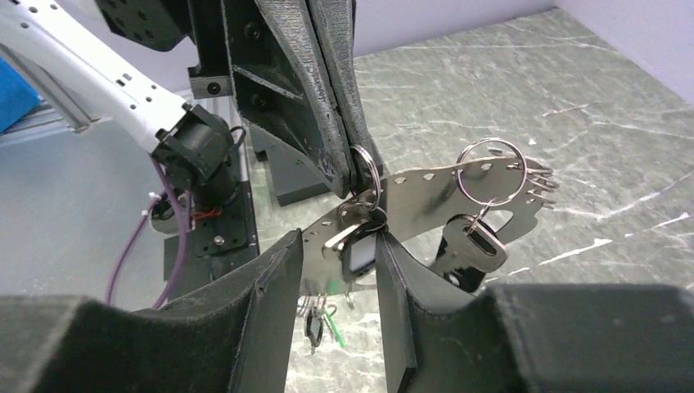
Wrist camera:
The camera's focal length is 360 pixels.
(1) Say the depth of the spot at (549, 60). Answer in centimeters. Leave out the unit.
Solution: 65.4
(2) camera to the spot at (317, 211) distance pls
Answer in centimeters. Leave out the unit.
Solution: 50.4
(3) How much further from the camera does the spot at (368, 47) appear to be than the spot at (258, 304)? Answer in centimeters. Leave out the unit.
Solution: 64.7
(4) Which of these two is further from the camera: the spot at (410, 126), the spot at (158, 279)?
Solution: spot at (410, 126)
